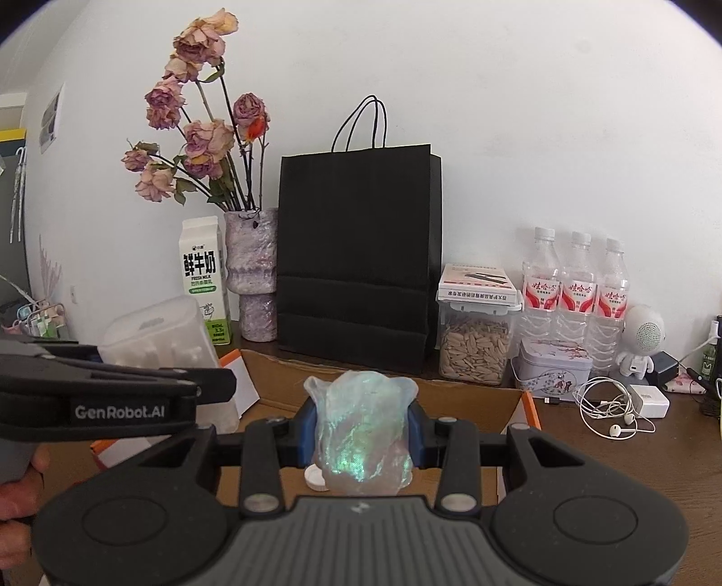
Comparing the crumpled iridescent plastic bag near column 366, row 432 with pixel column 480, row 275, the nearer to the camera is the crumpled iridescent plastic bag near column 366, row 432.
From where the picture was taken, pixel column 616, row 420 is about 33 cm away.
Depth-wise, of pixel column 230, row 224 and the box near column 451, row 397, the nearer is the box near column 451, row 397.
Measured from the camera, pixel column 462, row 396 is 31 cm away.
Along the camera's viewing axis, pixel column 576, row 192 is 42 cm out.
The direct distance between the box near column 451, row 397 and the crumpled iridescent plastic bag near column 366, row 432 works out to 23 cm.
